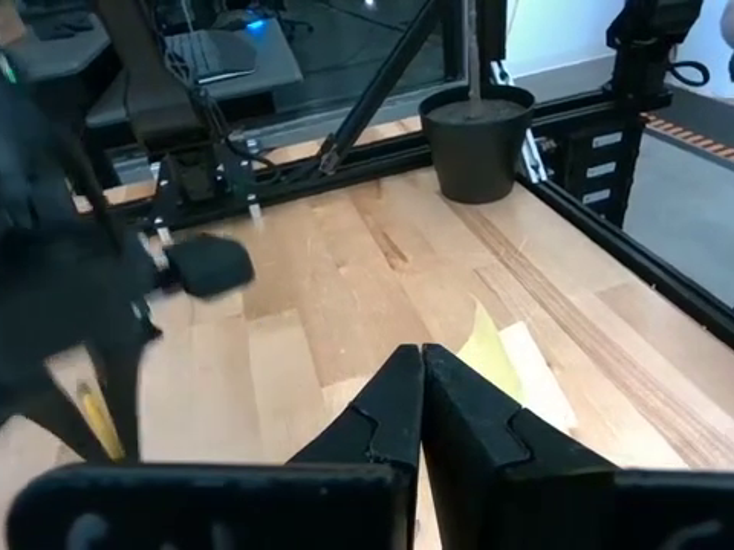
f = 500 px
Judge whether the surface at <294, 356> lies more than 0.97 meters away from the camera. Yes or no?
No.
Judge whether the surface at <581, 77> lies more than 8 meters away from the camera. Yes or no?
No.
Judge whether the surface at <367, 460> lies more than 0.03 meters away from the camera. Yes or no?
Yes.
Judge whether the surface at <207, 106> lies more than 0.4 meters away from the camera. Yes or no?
Yes.
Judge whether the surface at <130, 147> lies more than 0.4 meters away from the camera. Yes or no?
Yes.
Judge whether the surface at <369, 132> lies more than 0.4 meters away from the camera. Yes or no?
Yes.
